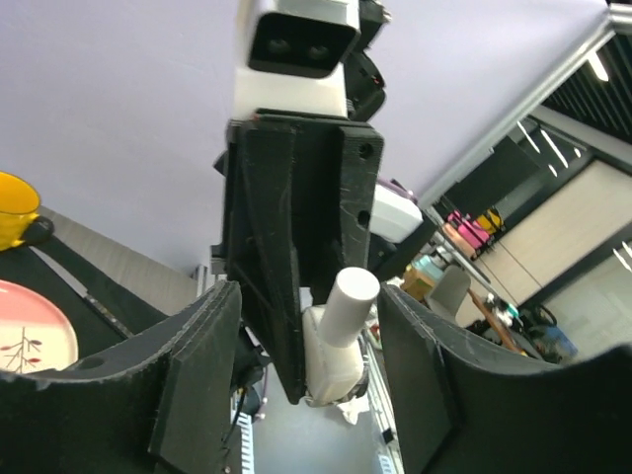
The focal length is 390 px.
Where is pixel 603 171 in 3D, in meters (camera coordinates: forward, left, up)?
(4.012, -3.005, 0.709)

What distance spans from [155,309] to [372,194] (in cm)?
59.5

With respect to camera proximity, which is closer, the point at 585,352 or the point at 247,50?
the point at 247,50

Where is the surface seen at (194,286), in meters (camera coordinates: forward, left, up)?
(0.816, 0.259, -0.101)

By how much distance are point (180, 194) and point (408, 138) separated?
0.48 meters

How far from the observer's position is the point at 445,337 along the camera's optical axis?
0.281ft

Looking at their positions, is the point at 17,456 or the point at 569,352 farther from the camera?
the point at 569,352

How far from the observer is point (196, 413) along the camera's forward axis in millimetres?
88

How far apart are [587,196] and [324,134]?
15.785 feet

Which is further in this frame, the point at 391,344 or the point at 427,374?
the point at 391,344

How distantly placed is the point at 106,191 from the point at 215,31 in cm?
36.2

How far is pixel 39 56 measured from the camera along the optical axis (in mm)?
602

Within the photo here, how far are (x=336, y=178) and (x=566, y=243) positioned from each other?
461.9cm

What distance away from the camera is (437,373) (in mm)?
74

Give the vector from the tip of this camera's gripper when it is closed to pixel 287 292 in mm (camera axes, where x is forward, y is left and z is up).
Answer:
(20, 9, -5)

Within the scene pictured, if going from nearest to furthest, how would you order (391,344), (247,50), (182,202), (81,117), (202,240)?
1. (391,344)
2. (247,50)
3. (81,117)
4. (182,202)
5. (202,240)

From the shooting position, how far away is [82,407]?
49 millimetres

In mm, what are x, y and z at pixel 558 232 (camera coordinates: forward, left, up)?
(4103, -2580, 69)

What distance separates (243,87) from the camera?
0.18 metres

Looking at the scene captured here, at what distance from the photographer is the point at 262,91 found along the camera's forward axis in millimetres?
186

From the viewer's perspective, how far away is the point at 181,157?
0.73 meters

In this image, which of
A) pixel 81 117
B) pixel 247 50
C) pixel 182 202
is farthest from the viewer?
pixel 182 202

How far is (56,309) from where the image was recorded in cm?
54.2

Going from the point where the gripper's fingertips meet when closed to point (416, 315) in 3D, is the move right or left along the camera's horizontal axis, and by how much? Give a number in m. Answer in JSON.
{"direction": "right", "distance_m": 0.029}

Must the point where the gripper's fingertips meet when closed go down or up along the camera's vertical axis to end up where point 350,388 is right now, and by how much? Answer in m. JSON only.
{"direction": "down", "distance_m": 0.044}

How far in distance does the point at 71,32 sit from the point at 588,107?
4766 mm

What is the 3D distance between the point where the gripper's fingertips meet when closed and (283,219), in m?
0.04
